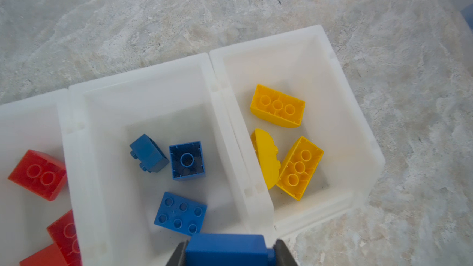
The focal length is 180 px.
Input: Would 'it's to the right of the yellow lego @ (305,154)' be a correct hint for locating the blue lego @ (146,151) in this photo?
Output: no
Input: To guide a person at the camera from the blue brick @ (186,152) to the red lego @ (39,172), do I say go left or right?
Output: left
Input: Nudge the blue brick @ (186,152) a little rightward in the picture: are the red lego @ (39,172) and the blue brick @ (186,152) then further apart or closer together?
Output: further apart
